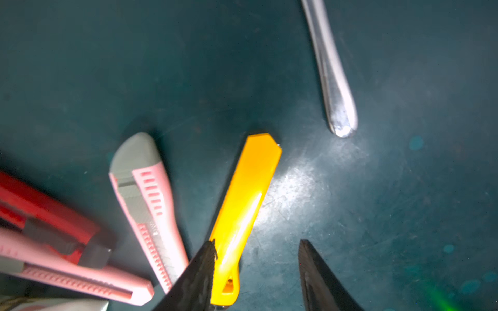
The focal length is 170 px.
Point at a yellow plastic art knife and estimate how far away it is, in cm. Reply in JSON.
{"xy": [261, 151], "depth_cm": 11.5}
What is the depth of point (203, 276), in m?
0.073
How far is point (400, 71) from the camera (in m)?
0.108
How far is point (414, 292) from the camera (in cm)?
16.5
